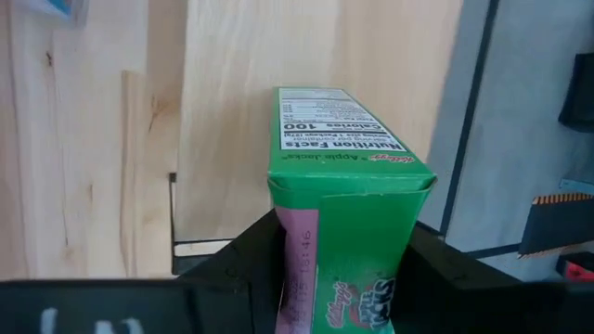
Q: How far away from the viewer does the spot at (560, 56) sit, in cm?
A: Somewhere near 188.6 centimeters.
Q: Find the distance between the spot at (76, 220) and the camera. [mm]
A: Depth: 290 millimeters.
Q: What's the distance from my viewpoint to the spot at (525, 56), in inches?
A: 69.2 inches, roughly.
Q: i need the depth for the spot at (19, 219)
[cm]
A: Looks like 27.1 centimeters.
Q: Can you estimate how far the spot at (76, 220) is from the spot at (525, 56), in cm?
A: 225.0 centimeters or so.
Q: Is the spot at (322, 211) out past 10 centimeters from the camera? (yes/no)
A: No.
